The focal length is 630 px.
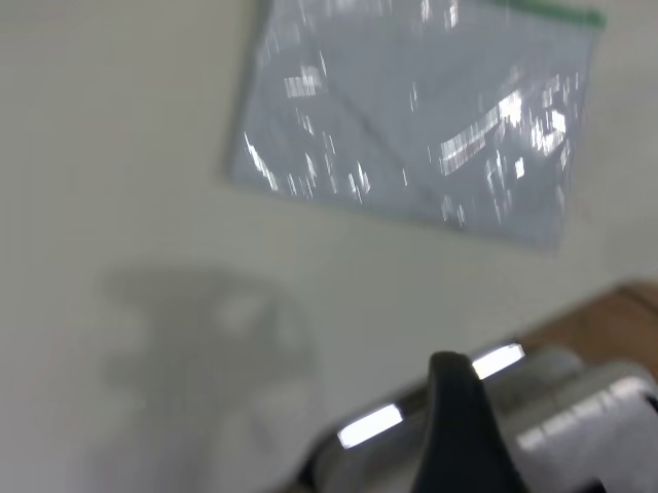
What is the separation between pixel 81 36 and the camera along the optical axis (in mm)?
514

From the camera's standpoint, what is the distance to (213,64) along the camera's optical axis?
535 millimetres

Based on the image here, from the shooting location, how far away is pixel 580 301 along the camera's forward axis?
0.590 metres

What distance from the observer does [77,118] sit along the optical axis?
1.674 ft

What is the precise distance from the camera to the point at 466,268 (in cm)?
57.2

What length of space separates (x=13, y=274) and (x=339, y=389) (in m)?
0.278

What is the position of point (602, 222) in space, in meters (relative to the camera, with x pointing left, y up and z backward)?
(-0.249, 0.030, -0.592)

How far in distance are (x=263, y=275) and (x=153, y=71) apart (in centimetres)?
19.2

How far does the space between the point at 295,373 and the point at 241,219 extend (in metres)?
0.140

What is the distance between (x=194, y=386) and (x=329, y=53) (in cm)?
30.8

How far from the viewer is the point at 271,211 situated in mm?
539

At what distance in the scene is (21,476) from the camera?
0.489m

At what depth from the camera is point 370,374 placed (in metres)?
0.553

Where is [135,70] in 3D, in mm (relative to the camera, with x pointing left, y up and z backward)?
(165, 151, -522)

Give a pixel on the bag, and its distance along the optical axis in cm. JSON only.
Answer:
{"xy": [412, 112], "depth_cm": 56.4}
